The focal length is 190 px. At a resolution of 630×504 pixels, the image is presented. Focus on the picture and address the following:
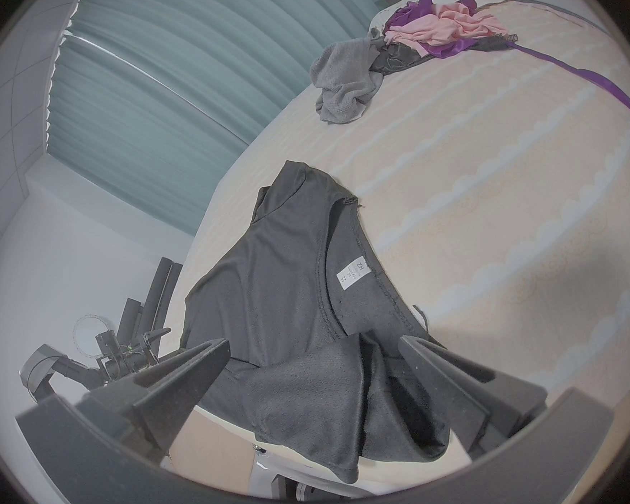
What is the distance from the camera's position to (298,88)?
3.676ft

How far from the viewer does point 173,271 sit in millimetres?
1992

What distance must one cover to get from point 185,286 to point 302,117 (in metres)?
0.79

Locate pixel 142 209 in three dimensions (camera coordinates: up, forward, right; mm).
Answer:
(537, 1799, -2198)

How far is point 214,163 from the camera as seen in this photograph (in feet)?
5.20

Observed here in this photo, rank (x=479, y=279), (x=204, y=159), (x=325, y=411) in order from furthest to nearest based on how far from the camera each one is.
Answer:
(x=204, y=159) → (x=325, y=411) → (x=479, y=279)

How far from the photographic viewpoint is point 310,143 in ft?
1.27

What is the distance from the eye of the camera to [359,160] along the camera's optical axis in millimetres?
242

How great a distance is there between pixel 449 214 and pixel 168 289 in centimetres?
258.9

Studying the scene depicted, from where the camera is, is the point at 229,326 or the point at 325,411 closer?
the point at 325,411

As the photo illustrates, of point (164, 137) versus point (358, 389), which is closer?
point (358, 389)

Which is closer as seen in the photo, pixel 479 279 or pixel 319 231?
pixel 479 279

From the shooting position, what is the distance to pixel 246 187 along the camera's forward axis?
0.60m

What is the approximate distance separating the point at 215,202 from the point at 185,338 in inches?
32.88

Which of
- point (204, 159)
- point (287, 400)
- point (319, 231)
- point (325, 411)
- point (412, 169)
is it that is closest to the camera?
point (325, 411)

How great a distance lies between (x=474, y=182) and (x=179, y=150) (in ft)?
7.00

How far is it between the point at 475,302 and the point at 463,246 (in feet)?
0.14

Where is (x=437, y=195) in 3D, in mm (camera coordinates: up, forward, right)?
(50, 147, 111)

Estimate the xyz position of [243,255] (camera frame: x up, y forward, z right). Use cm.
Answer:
(-0.8, 35.1, -14.0)

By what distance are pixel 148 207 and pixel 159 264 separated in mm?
750

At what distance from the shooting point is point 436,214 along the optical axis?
0.467ft

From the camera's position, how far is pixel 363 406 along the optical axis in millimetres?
108

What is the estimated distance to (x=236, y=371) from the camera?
21.9 cm
